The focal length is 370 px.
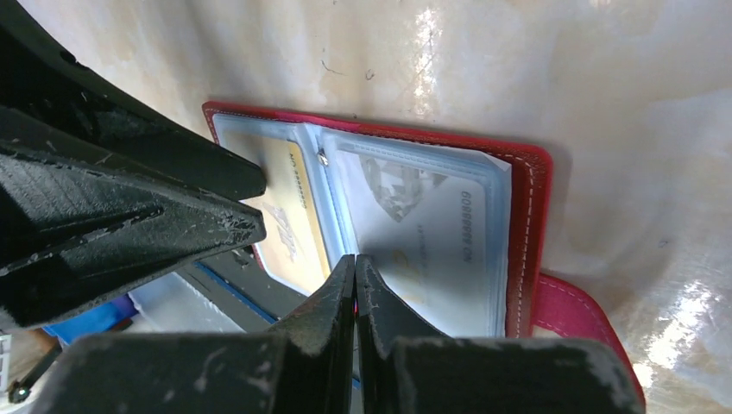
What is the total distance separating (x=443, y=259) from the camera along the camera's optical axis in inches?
4.70

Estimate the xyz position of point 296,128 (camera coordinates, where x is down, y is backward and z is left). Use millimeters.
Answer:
(-30, -136, 25)

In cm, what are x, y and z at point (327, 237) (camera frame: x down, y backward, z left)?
(1.2, -15.9, 1.6)

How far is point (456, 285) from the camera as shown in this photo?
0.12m

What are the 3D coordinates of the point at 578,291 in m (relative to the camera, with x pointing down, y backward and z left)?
(0.022, -0.102, -0.058)

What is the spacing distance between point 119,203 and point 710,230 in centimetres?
15.6

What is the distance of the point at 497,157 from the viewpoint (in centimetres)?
9.5

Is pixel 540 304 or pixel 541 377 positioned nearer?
pixel 541 377

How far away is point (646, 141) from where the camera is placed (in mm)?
75

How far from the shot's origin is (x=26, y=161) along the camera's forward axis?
0.10 m

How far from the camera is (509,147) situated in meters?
0.09

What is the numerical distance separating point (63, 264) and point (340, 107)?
107 millimetres

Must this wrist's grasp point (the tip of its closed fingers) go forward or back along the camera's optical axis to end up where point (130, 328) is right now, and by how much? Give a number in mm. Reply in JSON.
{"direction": "forward", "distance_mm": 687}

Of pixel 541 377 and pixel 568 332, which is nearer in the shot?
pixel 541 377

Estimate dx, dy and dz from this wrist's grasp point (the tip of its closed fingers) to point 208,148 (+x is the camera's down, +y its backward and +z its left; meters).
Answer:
(-0.045, -0.001, 0.060)

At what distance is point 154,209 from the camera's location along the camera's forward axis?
0.400ft

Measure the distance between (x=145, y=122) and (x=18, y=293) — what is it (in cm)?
6.9

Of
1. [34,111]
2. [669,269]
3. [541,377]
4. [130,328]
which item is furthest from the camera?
[130,328]

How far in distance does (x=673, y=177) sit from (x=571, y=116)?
2.3 cm

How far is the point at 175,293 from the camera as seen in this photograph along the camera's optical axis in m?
0.46

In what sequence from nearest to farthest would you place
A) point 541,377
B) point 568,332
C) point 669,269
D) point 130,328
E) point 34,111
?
point 541,377 → point 669,269 → point 568,332 → point 34,111 → point 130,328

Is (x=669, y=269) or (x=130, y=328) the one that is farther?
(x=130, y=328)

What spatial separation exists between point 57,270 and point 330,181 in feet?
0.32

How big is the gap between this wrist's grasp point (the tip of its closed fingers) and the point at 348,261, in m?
0.02

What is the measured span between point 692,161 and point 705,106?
0.036 ft

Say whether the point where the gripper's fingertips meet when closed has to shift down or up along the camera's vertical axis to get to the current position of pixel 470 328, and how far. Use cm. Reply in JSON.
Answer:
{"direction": "down", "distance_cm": 2.1}

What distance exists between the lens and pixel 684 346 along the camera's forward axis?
92mm
